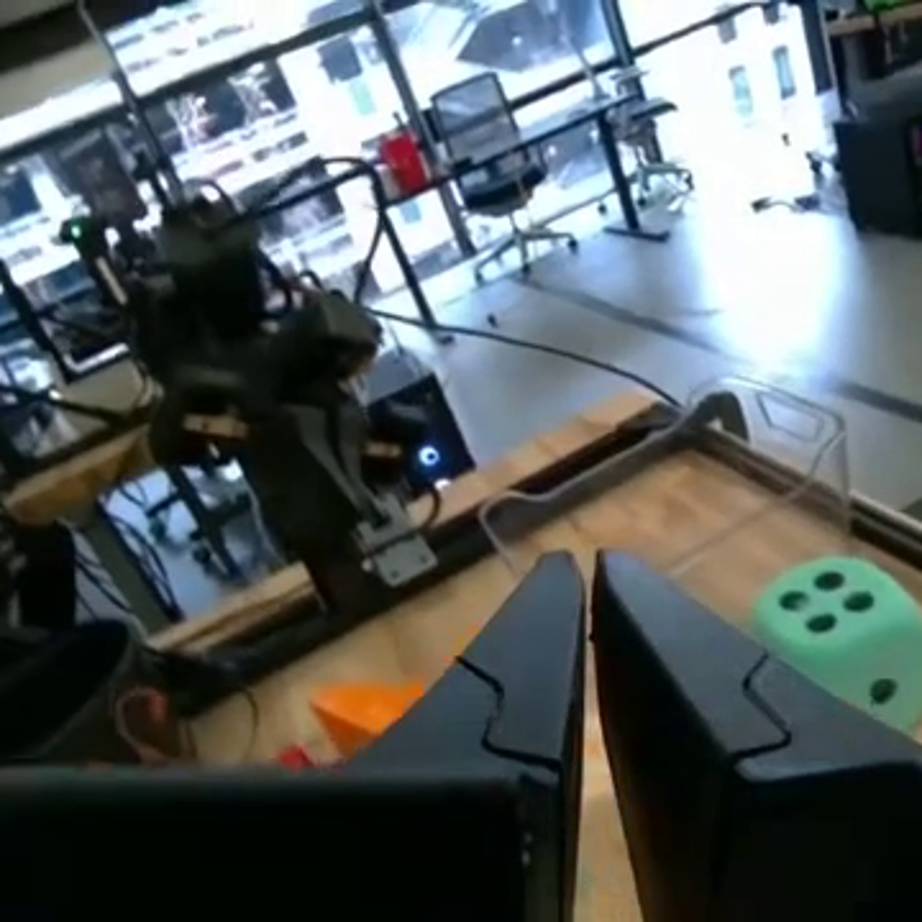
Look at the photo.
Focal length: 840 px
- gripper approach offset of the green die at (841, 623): 0.301 m
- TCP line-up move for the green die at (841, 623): Right: 0.165 m / down: 0.192 m
